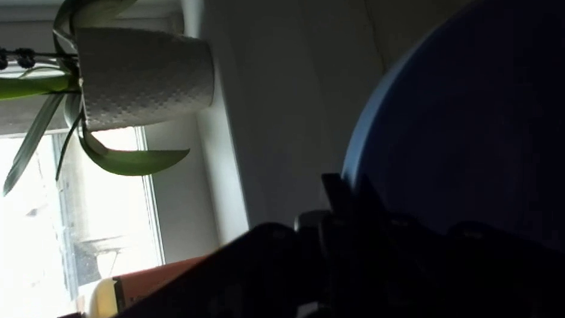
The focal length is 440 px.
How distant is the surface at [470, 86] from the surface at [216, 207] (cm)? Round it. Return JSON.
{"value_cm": 29}
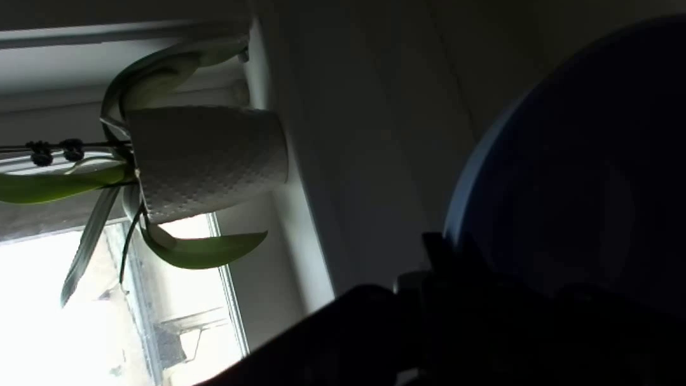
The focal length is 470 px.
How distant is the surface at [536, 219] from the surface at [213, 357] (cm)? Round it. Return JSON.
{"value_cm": 37}
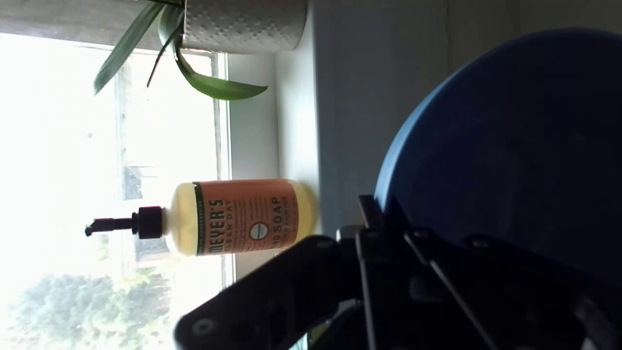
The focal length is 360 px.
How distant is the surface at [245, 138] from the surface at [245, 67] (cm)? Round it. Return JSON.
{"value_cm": 8}
